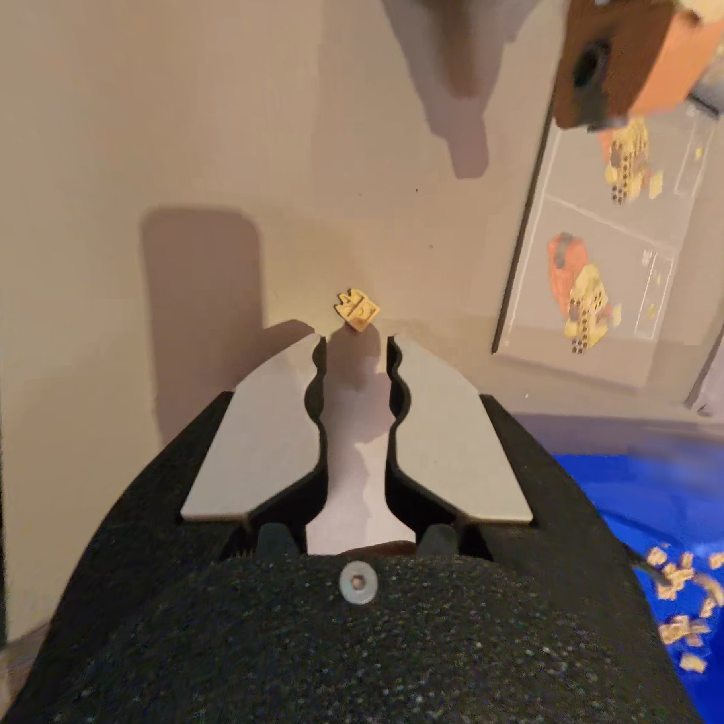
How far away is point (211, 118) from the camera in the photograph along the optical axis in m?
0.140

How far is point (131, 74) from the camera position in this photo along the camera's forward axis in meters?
0.130

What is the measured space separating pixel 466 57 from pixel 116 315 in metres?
0.216

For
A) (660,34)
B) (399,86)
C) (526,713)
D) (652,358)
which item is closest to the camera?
(526,713)

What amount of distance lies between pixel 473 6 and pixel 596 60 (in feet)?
0.358

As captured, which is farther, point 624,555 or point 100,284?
point 100,284

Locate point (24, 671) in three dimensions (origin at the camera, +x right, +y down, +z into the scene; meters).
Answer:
(-0.153, 0.141, 0.143)

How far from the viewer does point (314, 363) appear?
0.350ft

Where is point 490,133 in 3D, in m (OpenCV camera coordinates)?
(0.071, -0.126, 0.178)

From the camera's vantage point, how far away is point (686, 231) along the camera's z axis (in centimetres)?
22.6

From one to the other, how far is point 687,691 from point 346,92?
484mm

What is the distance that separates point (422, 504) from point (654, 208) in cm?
26.2

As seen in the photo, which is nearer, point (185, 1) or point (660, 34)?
point (660, 34)

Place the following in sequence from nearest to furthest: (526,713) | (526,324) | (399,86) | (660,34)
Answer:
(526,713) → (660,34) → (399,86) → (526,324)

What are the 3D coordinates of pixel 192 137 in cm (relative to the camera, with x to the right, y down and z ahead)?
(-7.5, -9.8, 13.9)

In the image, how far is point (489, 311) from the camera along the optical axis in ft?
0.624

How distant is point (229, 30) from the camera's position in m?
0.138

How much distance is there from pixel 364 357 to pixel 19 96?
17.4 centimetres

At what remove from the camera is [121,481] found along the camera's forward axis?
0.146 meters

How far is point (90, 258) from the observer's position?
133 mm

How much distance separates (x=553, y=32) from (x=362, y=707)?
28.7 centimetres

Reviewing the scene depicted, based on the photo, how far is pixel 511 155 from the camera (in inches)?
7.19

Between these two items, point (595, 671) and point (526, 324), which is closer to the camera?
point (595, 671)
